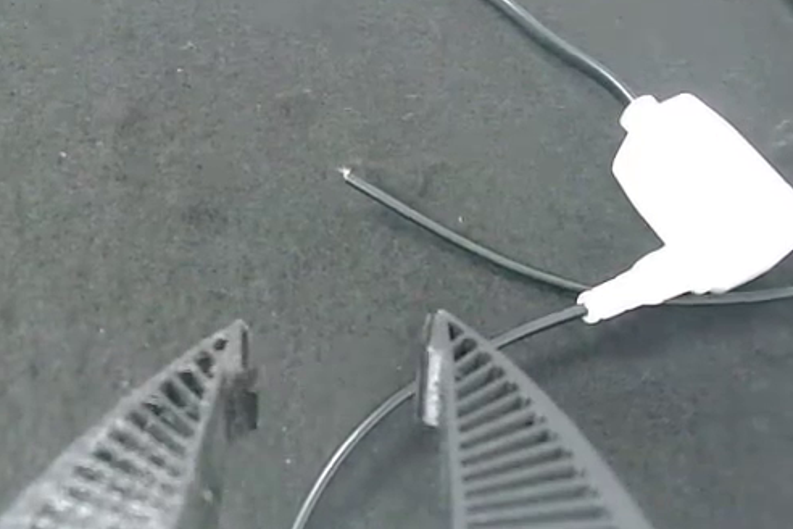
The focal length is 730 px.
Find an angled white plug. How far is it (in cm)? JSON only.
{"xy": [727, 220], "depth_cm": 18.5}
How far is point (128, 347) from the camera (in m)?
0.198
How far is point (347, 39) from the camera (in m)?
0.247
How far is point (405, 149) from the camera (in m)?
0.224
